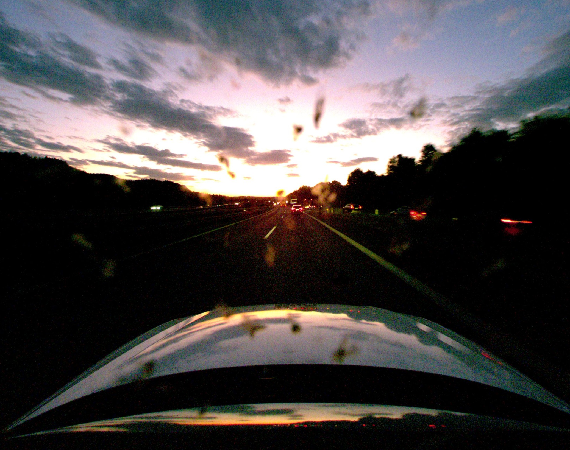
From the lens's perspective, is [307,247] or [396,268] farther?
[307,247]

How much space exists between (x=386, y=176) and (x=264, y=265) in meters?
49.8

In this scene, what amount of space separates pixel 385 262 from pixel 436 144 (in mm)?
42572

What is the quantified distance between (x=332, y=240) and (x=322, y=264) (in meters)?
4.74

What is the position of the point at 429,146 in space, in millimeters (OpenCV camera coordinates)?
(23220, -12398, 41298)

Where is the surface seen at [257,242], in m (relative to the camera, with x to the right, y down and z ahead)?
(-1.10, 0.69, 10.98)

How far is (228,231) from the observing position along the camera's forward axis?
15.7m

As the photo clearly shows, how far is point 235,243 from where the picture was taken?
10.7 metres

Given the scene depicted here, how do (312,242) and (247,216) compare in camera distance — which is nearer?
(312,242)

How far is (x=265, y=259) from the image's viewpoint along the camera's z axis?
749cm

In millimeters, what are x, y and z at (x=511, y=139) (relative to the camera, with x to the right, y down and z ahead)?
(28777, -10635, 32392)

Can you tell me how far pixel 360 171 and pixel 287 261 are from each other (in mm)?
66249

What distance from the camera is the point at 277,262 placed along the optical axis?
7.03 meters

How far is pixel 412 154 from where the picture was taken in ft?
155

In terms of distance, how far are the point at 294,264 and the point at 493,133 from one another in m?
43.8

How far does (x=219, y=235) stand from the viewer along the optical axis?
1343 centimetres

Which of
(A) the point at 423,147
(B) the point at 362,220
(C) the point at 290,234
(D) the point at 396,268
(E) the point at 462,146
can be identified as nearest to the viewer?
(D) the point at 396,268

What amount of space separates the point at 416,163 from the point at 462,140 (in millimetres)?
11666

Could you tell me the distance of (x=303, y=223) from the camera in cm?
2169

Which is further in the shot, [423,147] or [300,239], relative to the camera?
[423,147]

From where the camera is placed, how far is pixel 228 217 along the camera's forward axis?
26426 millimetres

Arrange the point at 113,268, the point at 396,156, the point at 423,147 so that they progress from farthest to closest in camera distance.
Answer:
the point at 396,156
the point at 423,147
the point at 113,268

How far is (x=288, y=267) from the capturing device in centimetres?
658
